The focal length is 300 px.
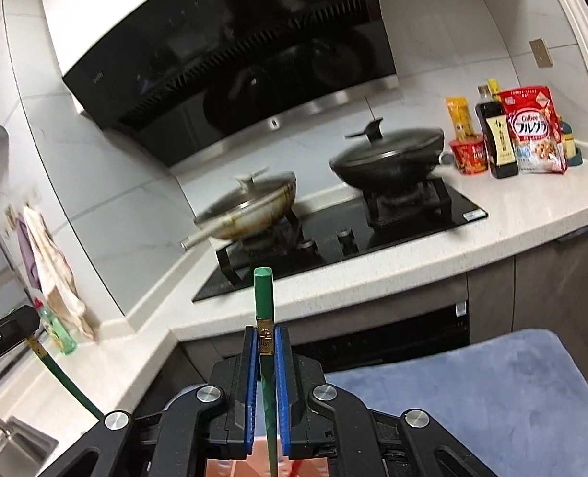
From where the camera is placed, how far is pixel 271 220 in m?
0.780

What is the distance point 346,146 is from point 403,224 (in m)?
0.449

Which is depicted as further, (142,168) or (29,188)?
(142,168)

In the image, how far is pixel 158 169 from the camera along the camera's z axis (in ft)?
3.398

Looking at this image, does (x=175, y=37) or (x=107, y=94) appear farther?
(x=107, y=94)

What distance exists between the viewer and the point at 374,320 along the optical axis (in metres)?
0.579

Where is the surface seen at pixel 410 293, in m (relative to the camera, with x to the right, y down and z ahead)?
(0.230, 0.103, 0.546)

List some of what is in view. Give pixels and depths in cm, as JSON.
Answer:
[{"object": "blue padded seat", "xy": [481, 401], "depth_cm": 27.8}]

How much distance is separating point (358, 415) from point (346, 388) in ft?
1.233

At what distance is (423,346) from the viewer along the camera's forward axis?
0.588 m

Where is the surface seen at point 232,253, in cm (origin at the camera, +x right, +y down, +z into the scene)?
(-19.1, 4.5, 91.3)

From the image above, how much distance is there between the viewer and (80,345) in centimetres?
76.8

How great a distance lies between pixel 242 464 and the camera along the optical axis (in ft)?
0.715

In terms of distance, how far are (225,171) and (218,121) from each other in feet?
0.749

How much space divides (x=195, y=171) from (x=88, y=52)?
2.110 feet

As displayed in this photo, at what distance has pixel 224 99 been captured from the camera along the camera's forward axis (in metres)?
0.860

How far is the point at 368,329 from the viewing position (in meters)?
0.594

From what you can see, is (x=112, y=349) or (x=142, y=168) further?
(x=142, y=168)
